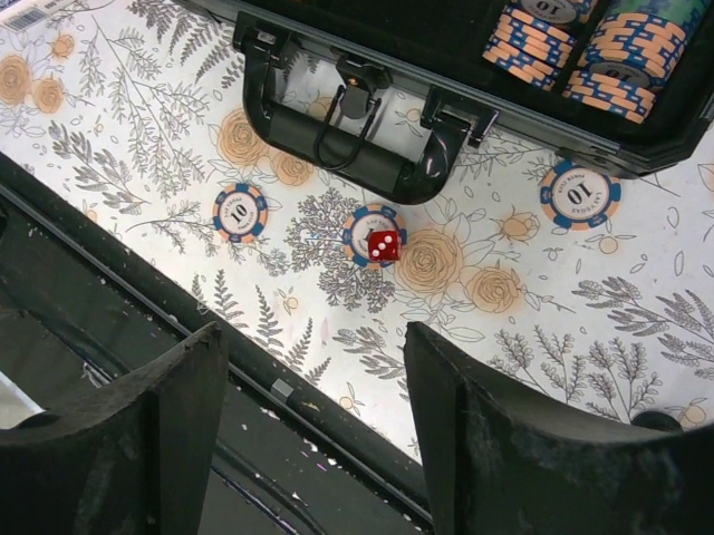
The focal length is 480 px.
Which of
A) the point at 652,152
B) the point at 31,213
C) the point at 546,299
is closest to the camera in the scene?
the point at 652,152

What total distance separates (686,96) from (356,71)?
15.4cm

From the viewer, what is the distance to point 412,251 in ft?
0.980

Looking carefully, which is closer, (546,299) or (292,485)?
(546,299)

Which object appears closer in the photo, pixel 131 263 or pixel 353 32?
pixel 353 32

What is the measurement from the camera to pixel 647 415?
26.9cm

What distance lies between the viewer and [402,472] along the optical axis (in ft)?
1.000

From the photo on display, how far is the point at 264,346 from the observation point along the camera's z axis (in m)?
0.321

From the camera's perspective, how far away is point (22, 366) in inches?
14.32

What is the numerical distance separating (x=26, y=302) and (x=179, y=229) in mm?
152

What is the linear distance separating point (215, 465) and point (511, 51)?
12.33 inches

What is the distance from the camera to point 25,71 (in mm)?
362

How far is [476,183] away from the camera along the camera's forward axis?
0.949ft

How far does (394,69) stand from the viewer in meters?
0.250

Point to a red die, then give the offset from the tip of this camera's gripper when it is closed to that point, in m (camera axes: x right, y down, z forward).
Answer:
(384, 246), offset (0.028, -0.032, 0.133)

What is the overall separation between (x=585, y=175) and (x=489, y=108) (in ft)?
0.239

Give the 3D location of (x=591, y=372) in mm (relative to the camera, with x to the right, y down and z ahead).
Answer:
(130, 59, 278)

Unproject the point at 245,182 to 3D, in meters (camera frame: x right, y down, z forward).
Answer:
(-0.076, -0.058, 0.322)
